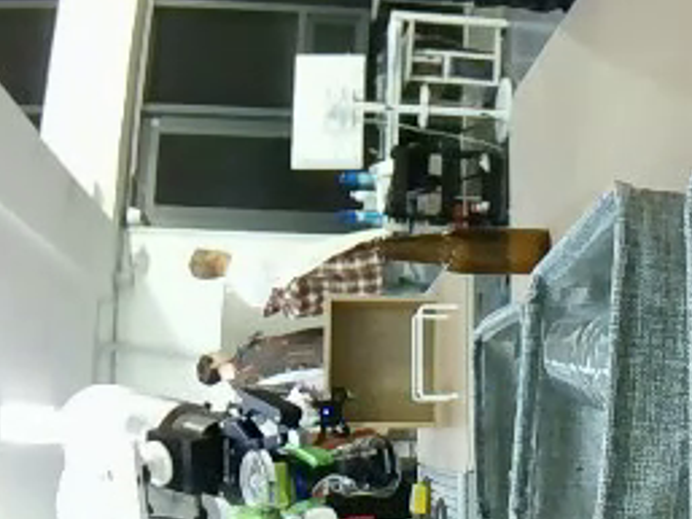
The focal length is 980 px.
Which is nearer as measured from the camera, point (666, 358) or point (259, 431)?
point (666, 358)

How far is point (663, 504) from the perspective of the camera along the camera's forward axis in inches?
18.48

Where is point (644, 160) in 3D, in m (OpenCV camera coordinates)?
(0.239, -0.081, 0.758)

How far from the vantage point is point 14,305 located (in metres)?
4.073

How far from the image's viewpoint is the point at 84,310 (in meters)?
4.999

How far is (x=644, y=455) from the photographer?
473 millimetres

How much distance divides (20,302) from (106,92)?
5.399ft

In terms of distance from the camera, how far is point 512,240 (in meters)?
1.073

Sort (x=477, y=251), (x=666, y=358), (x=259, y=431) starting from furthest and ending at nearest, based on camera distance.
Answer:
(x=477, y=251)
(x=259, y=431)
(x=666, y=358)

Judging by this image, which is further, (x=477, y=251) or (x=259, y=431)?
(x=477, y=251)

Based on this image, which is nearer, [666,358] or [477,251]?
[666,358]

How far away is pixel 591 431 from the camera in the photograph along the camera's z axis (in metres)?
0.749

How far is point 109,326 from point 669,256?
204.81 inches

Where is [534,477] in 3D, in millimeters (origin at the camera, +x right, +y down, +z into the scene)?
(145, 173, 750)

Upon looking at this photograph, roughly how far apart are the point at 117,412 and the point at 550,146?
0.553 meters

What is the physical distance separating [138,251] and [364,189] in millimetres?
1346

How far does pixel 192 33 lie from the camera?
5.744m

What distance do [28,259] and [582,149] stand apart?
144.47 inches

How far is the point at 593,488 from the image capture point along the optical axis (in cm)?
73.6

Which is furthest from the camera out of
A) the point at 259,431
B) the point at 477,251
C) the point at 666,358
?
the point at 477,251

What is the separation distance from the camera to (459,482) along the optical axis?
7.910 ft

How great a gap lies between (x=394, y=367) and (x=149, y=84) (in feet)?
11.492

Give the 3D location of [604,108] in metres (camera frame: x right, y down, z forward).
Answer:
(0.237, -0.141, 0.877)
